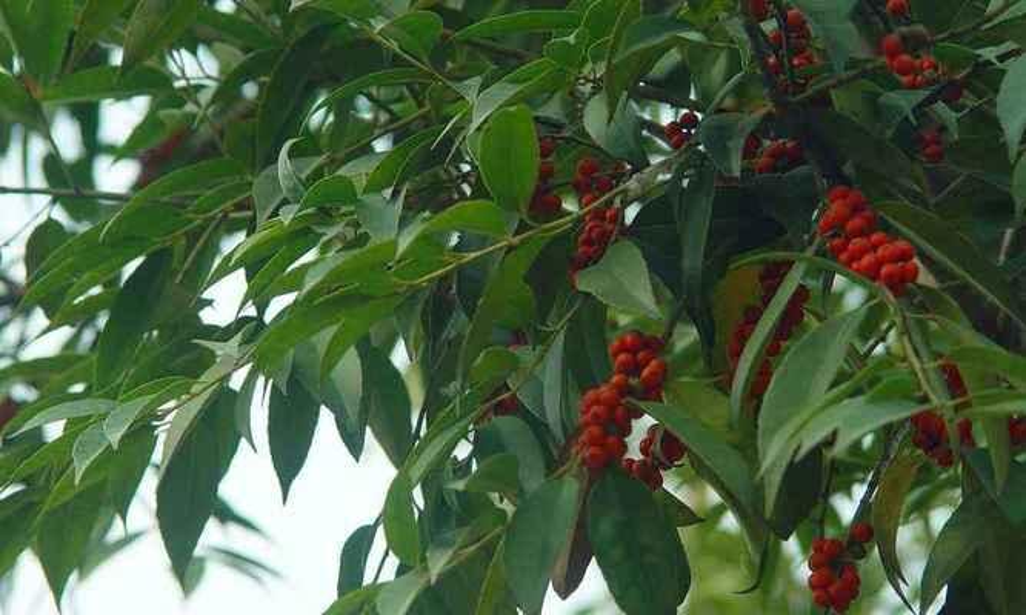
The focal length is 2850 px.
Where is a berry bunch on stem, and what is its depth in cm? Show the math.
Location: (614, 397)
Edges: (588, 468), (649, 335)
Size in pixels = √((649 − 588)² + (468 − 335)²) = 146 px
Physical size ≈ 6.2 cm
Depth = focal length × physical size ÷ size in pixels = 2850 × 6.2 ÷ 146 = 121.0 cm
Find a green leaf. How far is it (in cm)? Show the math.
Location: (803, 385)
Edges: (766, 509), (856, 309)
Size in pixels = √((856 − 766)² + (509 − 309)²) = 219 px
Physical size ≈ 8.6 cm
Depth = focal length × physical size ÷ size in pixels = 2850 × 8.6 ÷ 219 = 111.9 cm
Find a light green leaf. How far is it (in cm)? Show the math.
Location: (622, 280)
Edges: (596, 263), (660, 314)
Size in pixels = √((660 − 596)² + (314 − 263)²) = 82 px
Physical size ≈ 3.5 cm
Depth = focal length × physical size ÷ size in pixels = 2850 × 3.5 ÷ 82 = 121.6 cm
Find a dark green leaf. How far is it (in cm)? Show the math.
Location: (196, 480)
Edges: (179, 580), (225, 389)
Size in pixels = √((225 − 179)² + (580 − 389)²) = 196 px
Physical size ≈ 9.7 cm
Depth = focal length × physical size ÷ size in pixels = 2850 × 9.7 ÷ 196 = 141.0 cm
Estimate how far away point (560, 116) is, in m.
1.33
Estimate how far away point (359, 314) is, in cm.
123.0
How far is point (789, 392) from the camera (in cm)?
112.1
